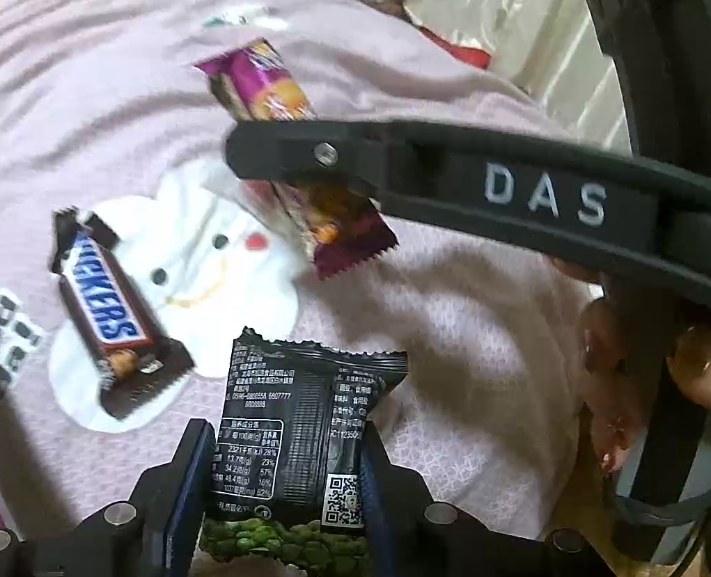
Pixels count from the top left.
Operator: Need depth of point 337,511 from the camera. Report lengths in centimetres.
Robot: In camera coordinates, point 337,511 has a depth of 9.4 centimetres.
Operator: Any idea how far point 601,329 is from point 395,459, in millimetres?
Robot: The vector from point 601,329 to point 395,459 has a length of 88 millimetres.
